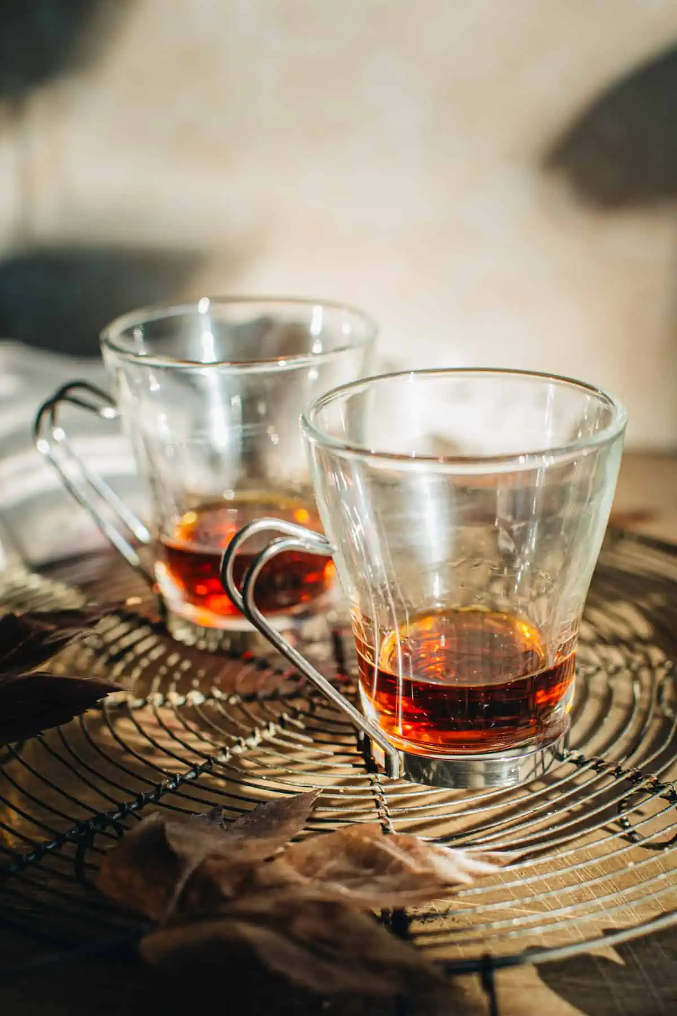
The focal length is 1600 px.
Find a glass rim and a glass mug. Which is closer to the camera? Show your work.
Glass rim: at (467, 461), depth ≈ 37.7 cm
Glass mug: at (456, 559), depth ≈ 43.7 cm
Depths: 37.7 < 43.7
Answer: glass rim
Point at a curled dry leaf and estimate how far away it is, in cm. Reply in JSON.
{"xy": [283, 896], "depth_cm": 35.1}
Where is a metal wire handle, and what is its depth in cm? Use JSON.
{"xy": [275, 636], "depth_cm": 39.8}
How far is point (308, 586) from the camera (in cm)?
49.7
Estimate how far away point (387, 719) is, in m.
0.42
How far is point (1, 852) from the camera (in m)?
0.39
